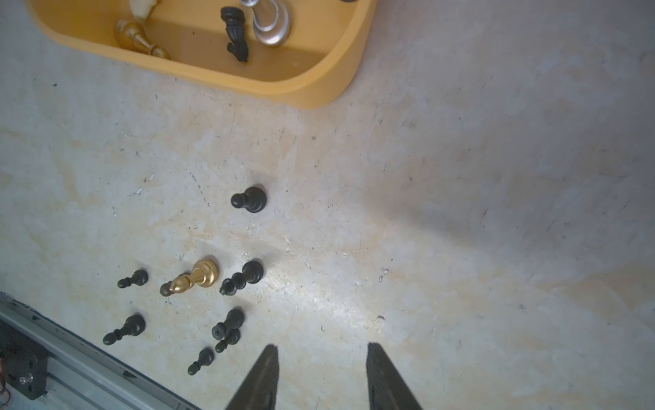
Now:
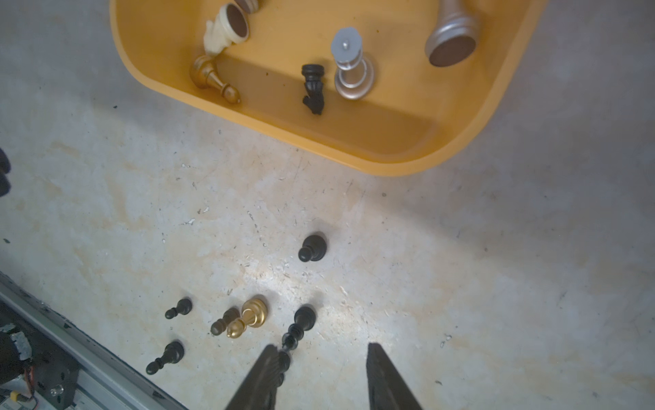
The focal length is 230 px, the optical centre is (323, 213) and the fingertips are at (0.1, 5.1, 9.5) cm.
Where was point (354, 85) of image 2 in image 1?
[269, 28]
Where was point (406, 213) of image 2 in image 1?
[335, 153]
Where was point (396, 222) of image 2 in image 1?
[327, 164]
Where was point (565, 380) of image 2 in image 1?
[494, 296]
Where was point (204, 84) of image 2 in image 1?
[131, 47]
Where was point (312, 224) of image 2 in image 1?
[251, 177]
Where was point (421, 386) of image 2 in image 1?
[366, 324]
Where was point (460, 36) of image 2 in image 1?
out of view
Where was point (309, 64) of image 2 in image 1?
[227, 7]
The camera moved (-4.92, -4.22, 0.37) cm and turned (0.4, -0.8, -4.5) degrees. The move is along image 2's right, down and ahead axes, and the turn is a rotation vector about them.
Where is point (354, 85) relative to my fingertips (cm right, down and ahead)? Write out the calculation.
Same point in image 1: (269, 28)
Lens distortion: small
Corrected for the turn = (269, 28) rotated by (-0.4, 0.8, 4.5) degrees = (287, 28)
Disparity in x = 287 - 354 = -67 px
Pixels from centre = 287 - 323 = -36 px
Depth = (focal length · move right - pixels from centre · move ahead) / disparity = (230 · (-4.92) - (-36) · 0.37) / (-67) = (-1131.6 - (-13.32)) / (-67) = -1118.28 / (-67) = 16.7 cm
Right of the camera ≈ 2.3 cm
Down from the camera ≈ -8.7 cm
From the fingertips = (right, down, depth) - fingertips = (2.3, -8.7, 16.7) - (0.1, 5.1, 9.5) = (2.2, -13.8, 7.2) cm
Between the fingers? no
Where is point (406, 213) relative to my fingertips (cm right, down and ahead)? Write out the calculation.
Same point in image 1: (335, 153)
Lens distortion: small
Corrected for the turn = (335, 153) rotated by (-0.4, 0.8, 4.5) degrees = (343, 156)
Disparity in x = 343 - 406 = -63 px
Pixels from centre = 343 - 323 = 20 px
Depth = (focal length · move right - pixels from centre · move ahead) / disparity = (230 · (-4.92) - 20 · 0.37) / (-63) = (-1131.6 - 7.4) / (-63) = -1139 / (-63) = 18.1 cm
Right of the camera = (x - centre x) · depth / focal length = (406 - 323) · 18.1 / 230 = 6.5 cm
Down from the camera = (y - centre y) · depth / focal length = (213 - 213) · 18.1 / 230 = 0.0 cm
From the fingertips = (right, down, depth) - fingertips = (6.5, 0.0, 18.1) - (0.1, 5.1, 9.5) = (6.4, -5.1, 8.6) cm
Between the fingers? no
